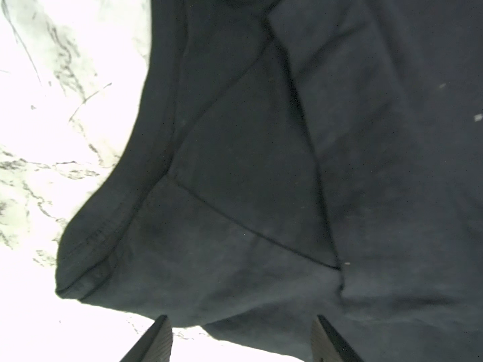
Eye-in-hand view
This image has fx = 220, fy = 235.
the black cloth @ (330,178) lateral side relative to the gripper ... right
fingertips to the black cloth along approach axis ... 5 centimeters
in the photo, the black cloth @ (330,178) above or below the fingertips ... above
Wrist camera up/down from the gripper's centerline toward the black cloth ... up
